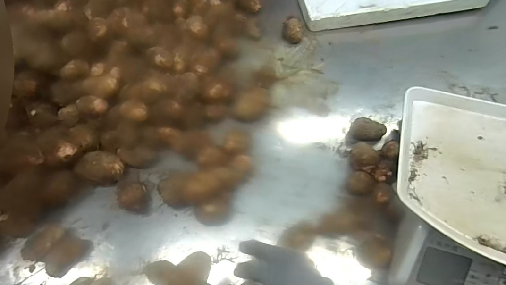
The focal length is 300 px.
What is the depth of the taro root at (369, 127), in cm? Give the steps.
Edges: (348, 131), (386, 131)
True span: about 7.1 cm
Span in pixels = 386 - 348 = 38 px
Distance = focal length * true span / span in pixels = 300 * 7.1 / 38 = 56.1 cm
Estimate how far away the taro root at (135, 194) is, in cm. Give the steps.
Edges: (117, 196), (149, 196)
True span: about 5.5 cm
Span in pixels = 149 - 117 = 32 px
Distance = focal length * true span / span in pixels = 300 * 5.5 / 32 = 51.6 cm
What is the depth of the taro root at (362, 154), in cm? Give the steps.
Edges: (348, 157), (380, 157)
True span: about 5.4 cm
Span in pixels = 380 - 348 = 32 px
Distance = focal length * true span / span in pixels = 300 * 5.4 / 32 = 50.6 cm
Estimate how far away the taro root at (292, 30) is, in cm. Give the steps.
Edges: (292, 16), (292, 44)
True span: about 6.3 cm
Span in pixels = 44 - 16 = 28 px
Distance = focal length * true span / span in pixels = 300 * 6.3 / 28 = 67.5 cm
